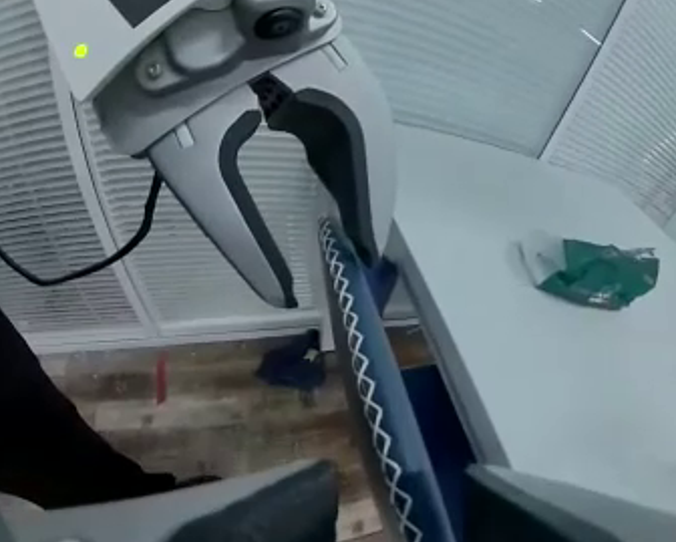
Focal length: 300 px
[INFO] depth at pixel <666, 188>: 34.0 in
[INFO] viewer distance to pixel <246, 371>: 39.4 in
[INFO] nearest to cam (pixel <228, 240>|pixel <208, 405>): pixel <228, 240>
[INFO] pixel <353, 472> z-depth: 30.9 in
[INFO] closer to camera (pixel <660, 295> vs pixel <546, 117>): pixel <660, 295>
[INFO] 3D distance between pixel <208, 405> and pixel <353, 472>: 19.6 in
